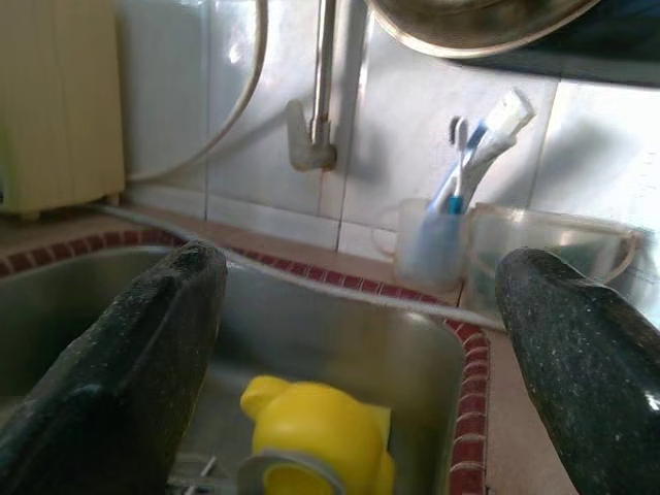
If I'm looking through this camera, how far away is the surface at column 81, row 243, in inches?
The depth is 17.2 in.
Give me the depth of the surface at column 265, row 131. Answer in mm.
The camera is 493 mm from the surface at column 265, row 131.
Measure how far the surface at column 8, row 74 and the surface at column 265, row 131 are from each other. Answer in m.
0.251 m
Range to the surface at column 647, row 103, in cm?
Maybe 35.7 cm.
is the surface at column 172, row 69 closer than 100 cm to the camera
yes
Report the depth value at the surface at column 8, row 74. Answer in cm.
About 39.4 cm.
